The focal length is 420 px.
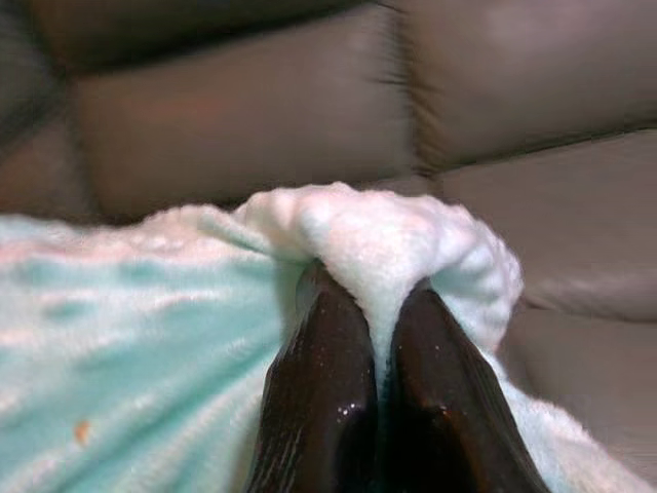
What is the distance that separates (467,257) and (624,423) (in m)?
0.298

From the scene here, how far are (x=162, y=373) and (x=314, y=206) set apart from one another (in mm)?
52

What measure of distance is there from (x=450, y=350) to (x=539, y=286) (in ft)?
1.373

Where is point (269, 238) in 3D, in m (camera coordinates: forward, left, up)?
(0.114, 0.016, 0.001)

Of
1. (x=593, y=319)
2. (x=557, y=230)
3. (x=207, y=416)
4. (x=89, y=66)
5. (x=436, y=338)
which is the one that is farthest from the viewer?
(x=89, y=66)

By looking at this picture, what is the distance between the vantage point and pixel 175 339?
101 millimetres

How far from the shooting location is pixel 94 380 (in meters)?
0.093

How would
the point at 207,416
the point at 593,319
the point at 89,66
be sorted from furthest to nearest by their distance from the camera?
the point at 89,66, the point at 593,319, the point at 207,416

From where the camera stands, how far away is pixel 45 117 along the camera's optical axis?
78.5 centimetres

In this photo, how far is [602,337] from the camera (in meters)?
0.374

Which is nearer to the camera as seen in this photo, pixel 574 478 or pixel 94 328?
pixel 574 478

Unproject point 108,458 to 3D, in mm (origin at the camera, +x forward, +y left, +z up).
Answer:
(85, 45, -44)

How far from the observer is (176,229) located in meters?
0.132

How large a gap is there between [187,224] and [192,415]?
6.2 centimetres

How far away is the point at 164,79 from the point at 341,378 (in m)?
0.835

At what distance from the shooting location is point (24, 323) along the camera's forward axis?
0.098m

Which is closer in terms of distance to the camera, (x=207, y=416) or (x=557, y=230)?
(x=207, y=416)

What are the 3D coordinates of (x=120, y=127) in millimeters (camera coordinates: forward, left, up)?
(771, 387, 215)

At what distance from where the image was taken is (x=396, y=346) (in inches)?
2.65

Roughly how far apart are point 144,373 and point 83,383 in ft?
0.041

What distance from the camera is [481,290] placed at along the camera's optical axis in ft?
0.400

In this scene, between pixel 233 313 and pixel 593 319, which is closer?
pixel 233 313

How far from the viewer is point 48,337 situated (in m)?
0.097
